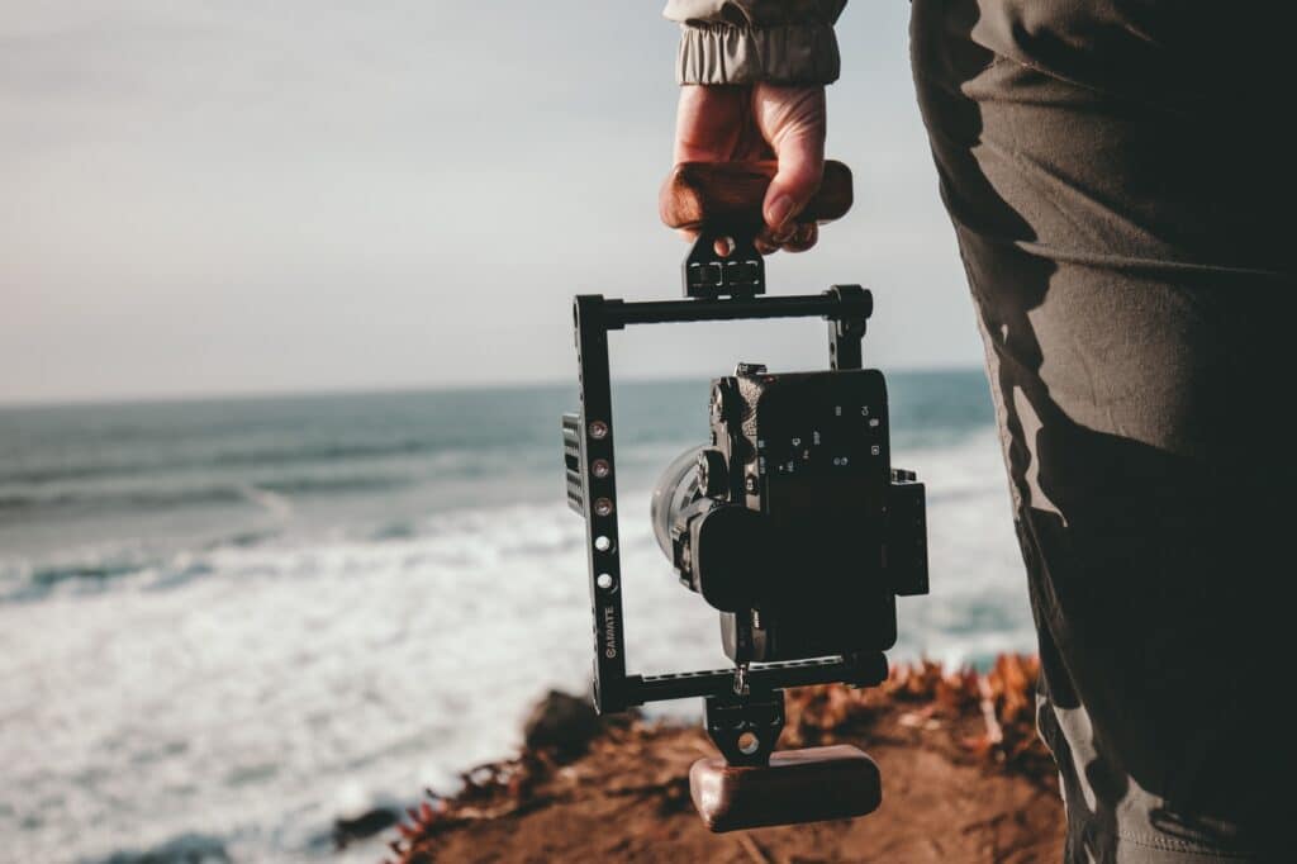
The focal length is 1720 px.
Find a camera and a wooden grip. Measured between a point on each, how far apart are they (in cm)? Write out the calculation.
Camera: at (797, 517), depth ≈ 72.6 cm
Wooden grip: at (787, 789), depth ≈ 76.0 cm
Difference across the image ≈ 12.2 cm
Depth difference = 76.0 - 72.6 = 3.4 cm
Straight-line distance = sqrt(difference across the image^2 + depth difference^2) = sqrt(12.2^2 + 3.4^2) = 12.7 cm
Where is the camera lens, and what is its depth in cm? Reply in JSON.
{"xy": [674, 495], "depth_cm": 80.1}
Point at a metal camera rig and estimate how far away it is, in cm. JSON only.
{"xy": [599, 503], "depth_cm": 74.8}
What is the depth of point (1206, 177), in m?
0.592
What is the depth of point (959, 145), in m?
0.644
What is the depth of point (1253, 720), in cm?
60.5
